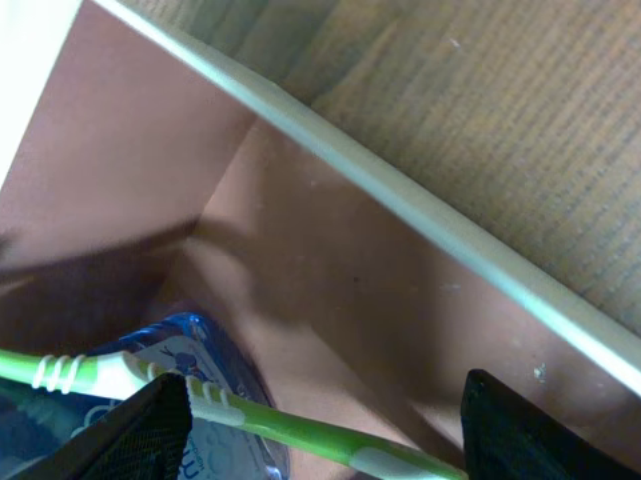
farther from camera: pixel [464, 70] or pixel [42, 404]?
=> Pixel [464, 70]
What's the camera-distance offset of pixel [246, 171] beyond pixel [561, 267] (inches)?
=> ~1.7 inches
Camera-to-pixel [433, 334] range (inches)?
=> ~5.3 inches
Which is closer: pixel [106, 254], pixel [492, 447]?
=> Pixel [492, 447]
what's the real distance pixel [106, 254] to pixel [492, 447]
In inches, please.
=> ~5.1 inches
